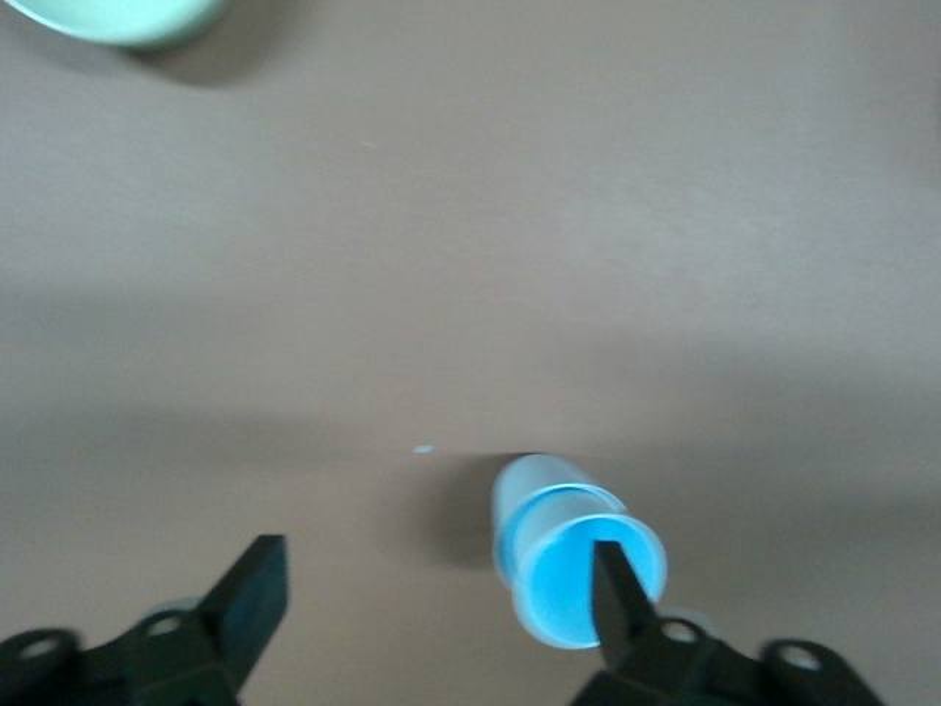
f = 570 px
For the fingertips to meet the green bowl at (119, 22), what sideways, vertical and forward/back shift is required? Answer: left: 18.5 cm; up: 23.3 cm; forward: 16.7 cm
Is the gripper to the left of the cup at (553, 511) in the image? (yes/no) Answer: yes
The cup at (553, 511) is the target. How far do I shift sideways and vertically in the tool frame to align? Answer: right: 5.1 cm; down: 2.8 cm
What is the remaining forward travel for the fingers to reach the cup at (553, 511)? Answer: 13.0 cm
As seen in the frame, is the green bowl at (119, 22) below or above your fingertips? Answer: above
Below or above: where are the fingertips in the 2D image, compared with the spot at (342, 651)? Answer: above
